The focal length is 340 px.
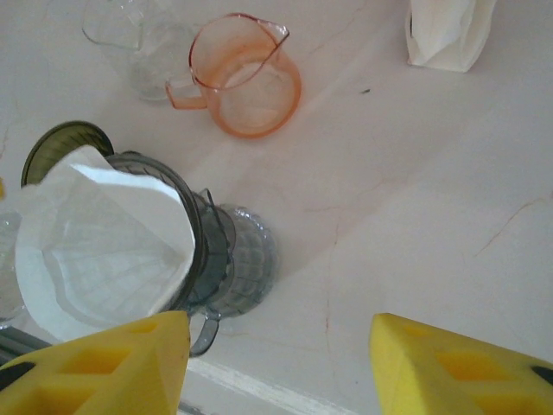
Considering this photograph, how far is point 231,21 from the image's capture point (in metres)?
0.307

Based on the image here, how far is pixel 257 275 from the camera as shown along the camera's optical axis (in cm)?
30.3

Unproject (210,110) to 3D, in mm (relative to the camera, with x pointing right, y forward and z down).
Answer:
(-70, 367, -105)

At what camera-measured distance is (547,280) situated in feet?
0.914

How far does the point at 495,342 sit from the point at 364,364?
0.359ft

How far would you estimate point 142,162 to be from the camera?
0.643 feet

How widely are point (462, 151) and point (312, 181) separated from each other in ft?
0.468

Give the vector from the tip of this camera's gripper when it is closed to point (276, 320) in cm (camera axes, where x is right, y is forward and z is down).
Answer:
(0.1, 23.2, 7.5)

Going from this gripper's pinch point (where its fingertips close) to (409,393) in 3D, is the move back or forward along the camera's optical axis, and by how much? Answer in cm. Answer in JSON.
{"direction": "back", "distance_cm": 2.6}

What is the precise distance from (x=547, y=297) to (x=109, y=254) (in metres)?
0.340

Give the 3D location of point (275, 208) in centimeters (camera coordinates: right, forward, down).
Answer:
(0.0, 34.7, 0.1)

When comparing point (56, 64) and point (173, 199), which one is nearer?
point (173, 199)

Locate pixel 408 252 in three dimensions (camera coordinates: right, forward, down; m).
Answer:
(0.122, 0.309, 0.041)

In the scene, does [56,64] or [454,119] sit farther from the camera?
[56,64]

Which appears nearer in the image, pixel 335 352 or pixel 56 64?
pixel 335 352

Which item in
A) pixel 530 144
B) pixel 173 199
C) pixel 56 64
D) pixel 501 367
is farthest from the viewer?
pixel 56 64

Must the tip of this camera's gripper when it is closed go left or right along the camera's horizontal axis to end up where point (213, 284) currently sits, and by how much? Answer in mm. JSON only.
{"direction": "left", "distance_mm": 39}

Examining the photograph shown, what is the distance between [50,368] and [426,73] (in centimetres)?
37.3

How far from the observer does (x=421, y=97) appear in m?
0.333

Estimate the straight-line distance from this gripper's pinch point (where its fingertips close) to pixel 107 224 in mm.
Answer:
162

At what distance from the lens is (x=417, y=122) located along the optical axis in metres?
0.329

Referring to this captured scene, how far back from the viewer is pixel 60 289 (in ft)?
0.645

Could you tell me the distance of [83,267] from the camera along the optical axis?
0.210 m

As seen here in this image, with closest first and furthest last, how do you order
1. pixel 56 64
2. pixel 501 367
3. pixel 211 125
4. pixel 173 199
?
pixel 501 367, pixel 173 199, pixel 211 125, pixel 56 64

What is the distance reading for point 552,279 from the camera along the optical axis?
0.278m

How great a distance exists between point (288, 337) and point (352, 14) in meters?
0.345

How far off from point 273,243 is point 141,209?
6.37 inches
